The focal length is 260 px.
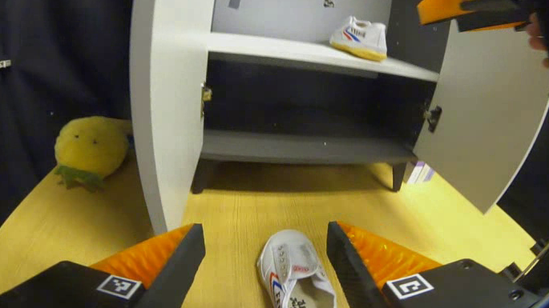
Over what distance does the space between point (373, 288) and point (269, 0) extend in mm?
667

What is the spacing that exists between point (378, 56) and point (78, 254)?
2.127ft

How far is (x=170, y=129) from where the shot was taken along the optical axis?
207 millimetres

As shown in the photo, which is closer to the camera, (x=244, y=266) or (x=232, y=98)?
(x=244, y=266)

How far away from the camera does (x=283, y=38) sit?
595 millimetres

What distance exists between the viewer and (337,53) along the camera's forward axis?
0.439 m

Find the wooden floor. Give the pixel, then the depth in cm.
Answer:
(248, 200), 52.3 cm

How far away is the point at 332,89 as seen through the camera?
2.251ft

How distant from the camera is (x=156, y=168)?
0.588ft

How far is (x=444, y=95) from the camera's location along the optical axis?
423 millimetres

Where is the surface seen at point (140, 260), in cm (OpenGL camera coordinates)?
(-6.1, -6.1, -10.1)

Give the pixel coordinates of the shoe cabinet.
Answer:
(312, 56)

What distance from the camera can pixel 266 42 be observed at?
438 mm

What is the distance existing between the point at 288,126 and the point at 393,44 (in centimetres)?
39.5

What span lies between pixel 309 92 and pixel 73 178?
634mm

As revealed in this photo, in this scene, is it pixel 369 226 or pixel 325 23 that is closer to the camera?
pixel 369 226

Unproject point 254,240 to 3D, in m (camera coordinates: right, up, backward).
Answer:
(-0.033, -0.176, -0.432)

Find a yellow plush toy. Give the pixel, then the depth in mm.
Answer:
(90,150), 428 mm

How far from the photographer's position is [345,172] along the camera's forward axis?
659mm

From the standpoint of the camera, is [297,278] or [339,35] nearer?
[297,278]
